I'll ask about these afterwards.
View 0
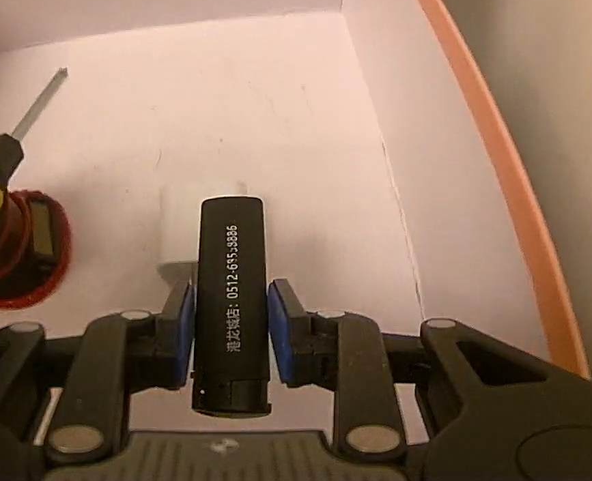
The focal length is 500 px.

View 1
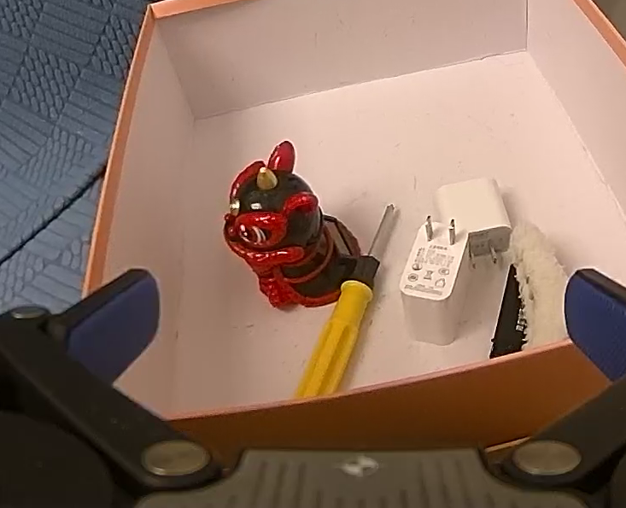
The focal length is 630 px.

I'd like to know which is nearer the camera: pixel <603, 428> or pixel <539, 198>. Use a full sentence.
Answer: Of pixel <603, 428> and pixel <539, 198>, the camera is closer to pixel <603, 428>.
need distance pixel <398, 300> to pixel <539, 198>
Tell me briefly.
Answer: Straight-line distance, pixel <398, 300> to pixel <539, 198>: 123 millimetres.
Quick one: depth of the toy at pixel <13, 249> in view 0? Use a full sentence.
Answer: The camera is separated from the toy at pixel <13, 249> in view 0 by 198 millimetres.
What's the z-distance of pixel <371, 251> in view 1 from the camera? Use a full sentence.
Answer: The camera is separated from pixel <371, 251> in view 1 by 407 millimetres.
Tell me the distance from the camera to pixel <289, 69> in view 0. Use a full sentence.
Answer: The distance between the lens and pixel <289, 69> in view 0 is 304 millimetres.
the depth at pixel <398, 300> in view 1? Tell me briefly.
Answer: The depth at pixel <398, 300> in view 1 is 384 millimetres.
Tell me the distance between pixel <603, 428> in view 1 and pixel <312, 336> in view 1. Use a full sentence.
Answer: The segment joining pixel <603, 428> in view 1 and pixel <312, 336> in view 1 has a length of 320 millimetres.
